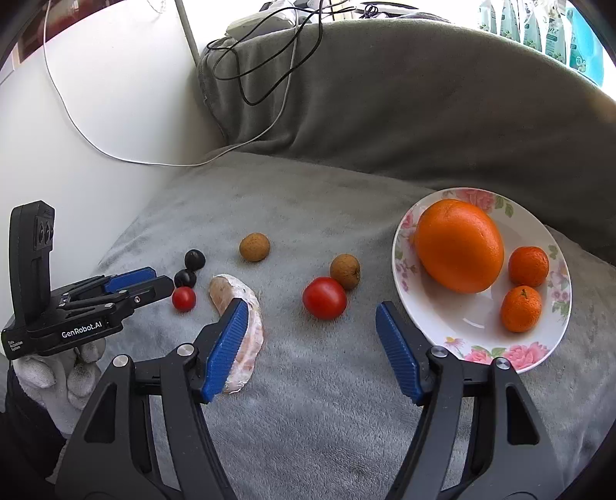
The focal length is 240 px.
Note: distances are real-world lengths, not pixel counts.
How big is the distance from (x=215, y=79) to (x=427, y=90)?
0.334 metres

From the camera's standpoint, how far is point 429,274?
0.171 metres

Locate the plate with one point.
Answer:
(454, 348)

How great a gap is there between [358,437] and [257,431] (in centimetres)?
6.9

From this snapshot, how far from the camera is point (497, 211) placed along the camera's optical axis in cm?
18.3

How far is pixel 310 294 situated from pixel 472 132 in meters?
0.238

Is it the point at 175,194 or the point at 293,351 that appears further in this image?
the point at 175,194

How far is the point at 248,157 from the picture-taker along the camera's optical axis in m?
0.354

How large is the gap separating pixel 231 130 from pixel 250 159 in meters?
0.114

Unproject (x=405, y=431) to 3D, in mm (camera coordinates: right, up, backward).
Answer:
(63, -123, -109)

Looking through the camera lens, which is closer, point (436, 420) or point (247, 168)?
point (436, 420)

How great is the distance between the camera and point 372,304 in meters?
0.177

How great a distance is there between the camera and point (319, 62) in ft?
0.744

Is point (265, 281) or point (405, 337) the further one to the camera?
point (265, 281)

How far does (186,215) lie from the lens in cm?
29.6

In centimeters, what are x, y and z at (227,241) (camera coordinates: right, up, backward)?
(-9.1, 0.2, -25.1)

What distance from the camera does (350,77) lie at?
22.5 cm

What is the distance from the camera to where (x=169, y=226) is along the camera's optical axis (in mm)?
290
